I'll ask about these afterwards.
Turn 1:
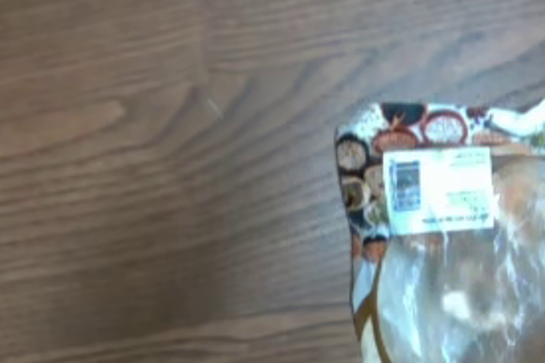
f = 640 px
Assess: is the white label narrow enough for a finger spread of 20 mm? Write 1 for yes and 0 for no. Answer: 0
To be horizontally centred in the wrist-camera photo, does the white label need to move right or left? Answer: Left
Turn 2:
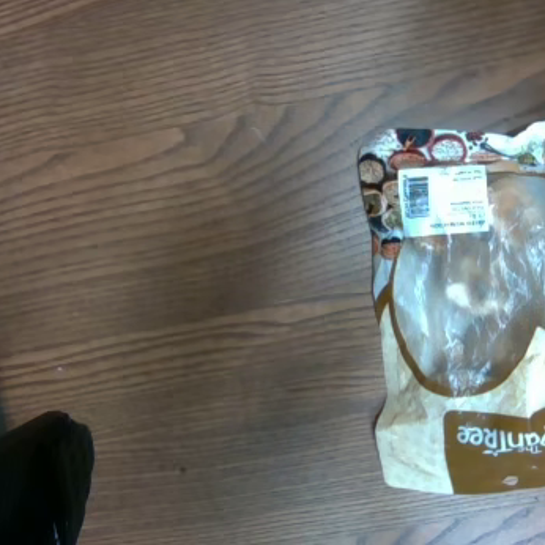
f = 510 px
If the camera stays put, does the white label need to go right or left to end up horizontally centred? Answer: Left
